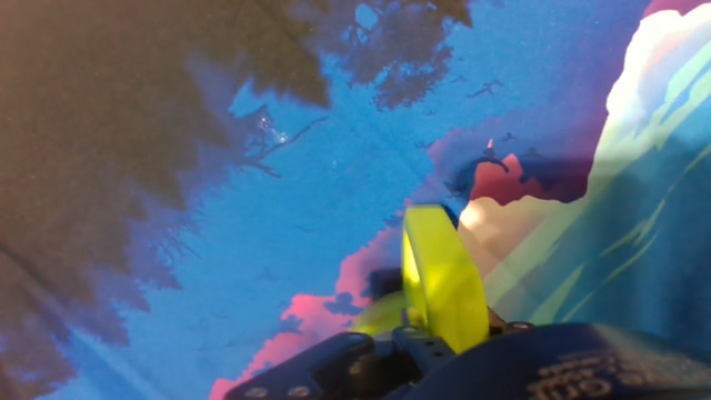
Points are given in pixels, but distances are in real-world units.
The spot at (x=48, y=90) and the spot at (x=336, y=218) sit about 0.188 meters from each other.
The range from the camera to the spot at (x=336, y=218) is 0.315 meters.
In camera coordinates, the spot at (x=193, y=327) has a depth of 0.318 meters.
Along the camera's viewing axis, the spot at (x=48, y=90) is 0.301 meters out.
